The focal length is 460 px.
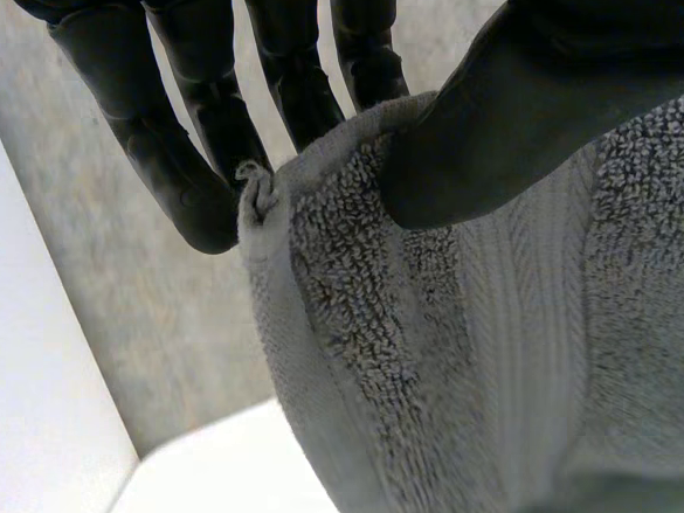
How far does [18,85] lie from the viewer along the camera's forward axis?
0.627 m

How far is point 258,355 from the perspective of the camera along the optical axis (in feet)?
2.280

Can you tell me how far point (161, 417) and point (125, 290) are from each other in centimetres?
19.7

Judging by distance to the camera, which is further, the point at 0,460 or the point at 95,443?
the point at 95,443

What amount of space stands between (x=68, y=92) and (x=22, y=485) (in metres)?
0.496

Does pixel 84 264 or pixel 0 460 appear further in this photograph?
pixel 84 264

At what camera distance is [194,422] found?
0.686m

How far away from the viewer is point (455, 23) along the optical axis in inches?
27.82

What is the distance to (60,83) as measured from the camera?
634mm

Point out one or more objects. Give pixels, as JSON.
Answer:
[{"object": "towel", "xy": [495, 355]}]

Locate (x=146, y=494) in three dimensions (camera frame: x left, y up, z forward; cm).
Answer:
(23.0, -28.1, 53.9)

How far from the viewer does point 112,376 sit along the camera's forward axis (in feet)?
2.190

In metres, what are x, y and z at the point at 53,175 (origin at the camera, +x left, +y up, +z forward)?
(0.407, 0.114, 0.641)

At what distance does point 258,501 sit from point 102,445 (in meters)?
0.273

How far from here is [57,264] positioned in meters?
0.649

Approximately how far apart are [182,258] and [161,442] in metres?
0.276

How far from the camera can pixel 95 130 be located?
0.644 meters

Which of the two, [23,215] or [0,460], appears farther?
[23,215]
